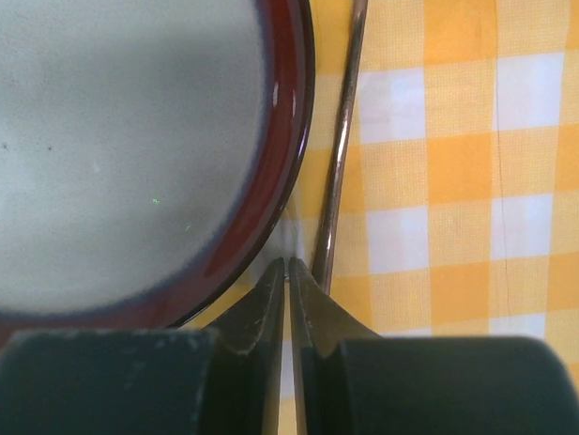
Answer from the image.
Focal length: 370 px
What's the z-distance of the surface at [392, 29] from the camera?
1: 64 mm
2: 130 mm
2
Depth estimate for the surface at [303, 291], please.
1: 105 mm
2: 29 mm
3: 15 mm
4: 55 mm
1
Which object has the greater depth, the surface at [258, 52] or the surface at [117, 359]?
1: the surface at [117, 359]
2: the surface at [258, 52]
2
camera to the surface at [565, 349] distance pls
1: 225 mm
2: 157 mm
2
